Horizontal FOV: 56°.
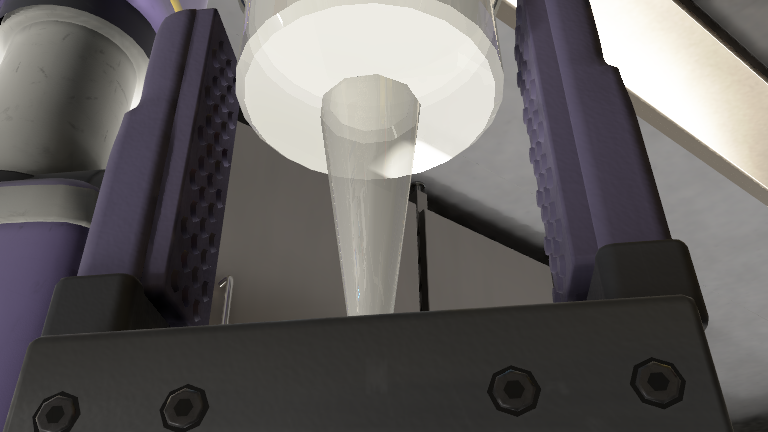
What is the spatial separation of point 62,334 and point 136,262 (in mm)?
13

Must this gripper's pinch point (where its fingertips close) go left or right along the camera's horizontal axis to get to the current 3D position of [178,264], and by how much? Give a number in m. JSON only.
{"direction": "left", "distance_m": 0.025}

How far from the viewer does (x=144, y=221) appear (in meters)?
0.096

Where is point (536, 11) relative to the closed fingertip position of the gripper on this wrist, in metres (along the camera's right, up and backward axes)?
(0.026, -0.001, 0.015)

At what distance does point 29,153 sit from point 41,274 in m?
0.127

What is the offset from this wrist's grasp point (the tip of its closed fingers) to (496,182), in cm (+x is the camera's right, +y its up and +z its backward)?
(34.1, 6.8, -203.5)

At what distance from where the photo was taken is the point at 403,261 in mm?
1855

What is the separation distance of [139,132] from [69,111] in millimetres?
414

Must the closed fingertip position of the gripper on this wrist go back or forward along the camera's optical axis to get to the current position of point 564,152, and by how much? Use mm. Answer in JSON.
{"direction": "back", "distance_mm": 31}

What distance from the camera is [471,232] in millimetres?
2117

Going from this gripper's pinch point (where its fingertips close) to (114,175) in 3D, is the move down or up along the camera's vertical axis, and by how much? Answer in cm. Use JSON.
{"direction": "down", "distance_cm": 2.7}

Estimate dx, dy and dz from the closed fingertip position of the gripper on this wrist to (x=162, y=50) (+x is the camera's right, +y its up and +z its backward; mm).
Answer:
(-33, -6, 10)

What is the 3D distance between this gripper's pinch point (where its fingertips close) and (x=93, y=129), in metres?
0.411

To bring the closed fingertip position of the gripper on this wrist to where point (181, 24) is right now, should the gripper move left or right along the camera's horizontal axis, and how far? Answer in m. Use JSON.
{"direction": "left", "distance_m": 0.031}

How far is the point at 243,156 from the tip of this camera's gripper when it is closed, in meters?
1.579

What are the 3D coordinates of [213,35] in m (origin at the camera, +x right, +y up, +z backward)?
(-0.028, 0.030, -0.118)

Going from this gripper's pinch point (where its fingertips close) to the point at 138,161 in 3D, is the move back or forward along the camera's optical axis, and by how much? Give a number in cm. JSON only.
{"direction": "back", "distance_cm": 2.4}

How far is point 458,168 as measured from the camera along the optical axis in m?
2.104

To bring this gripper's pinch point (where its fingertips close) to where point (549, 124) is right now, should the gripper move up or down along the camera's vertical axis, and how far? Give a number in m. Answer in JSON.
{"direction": "down", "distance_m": 0.020}

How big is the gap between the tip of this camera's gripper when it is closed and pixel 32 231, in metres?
0.304
